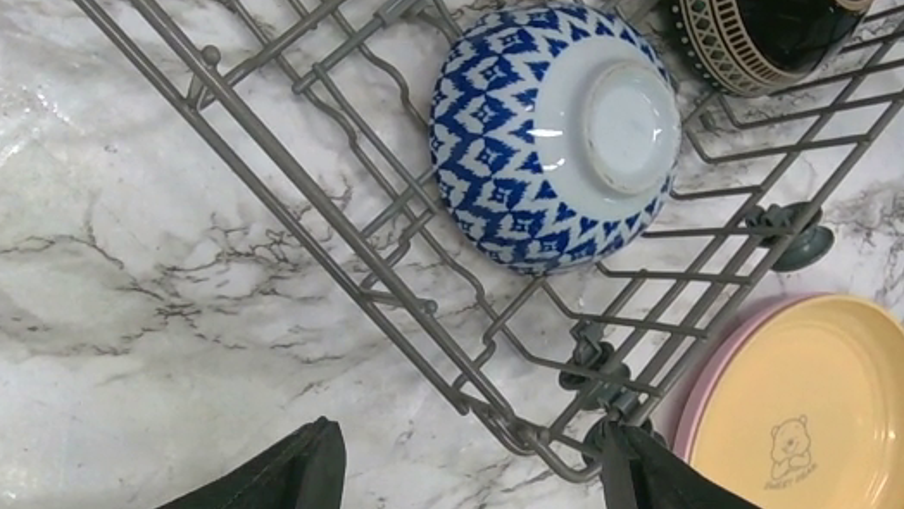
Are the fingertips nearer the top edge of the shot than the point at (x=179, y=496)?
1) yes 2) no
1

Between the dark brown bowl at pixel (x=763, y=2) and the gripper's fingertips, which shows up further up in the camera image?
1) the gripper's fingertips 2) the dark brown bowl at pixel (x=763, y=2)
2

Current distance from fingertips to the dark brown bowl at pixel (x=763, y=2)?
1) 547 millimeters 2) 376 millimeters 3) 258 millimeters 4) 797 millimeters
3

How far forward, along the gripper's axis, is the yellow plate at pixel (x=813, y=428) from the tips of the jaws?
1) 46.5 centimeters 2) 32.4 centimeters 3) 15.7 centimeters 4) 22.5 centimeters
3

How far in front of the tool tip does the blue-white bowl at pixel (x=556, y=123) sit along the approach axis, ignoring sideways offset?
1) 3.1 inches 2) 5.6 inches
2

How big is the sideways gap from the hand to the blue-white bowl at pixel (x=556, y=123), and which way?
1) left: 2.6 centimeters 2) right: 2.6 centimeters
2

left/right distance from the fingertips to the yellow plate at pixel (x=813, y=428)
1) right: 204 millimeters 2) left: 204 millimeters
1

